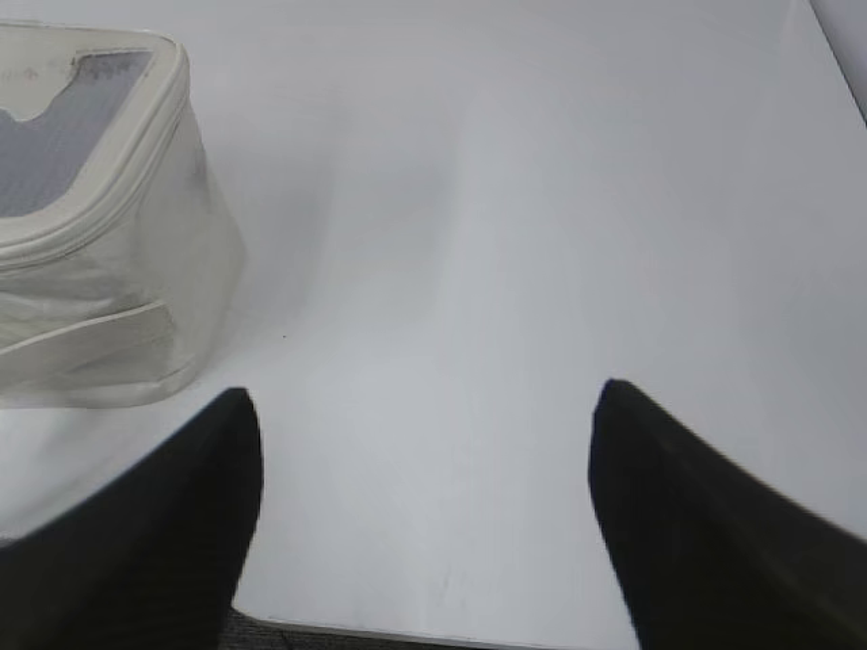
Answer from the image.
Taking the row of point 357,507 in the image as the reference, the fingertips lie above it.
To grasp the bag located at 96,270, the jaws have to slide left.
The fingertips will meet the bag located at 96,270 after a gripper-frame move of 13.7 cm left, 3.2 cm down and 16.6 cm forward.
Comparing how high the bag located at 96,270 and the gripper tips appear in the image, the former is higher.
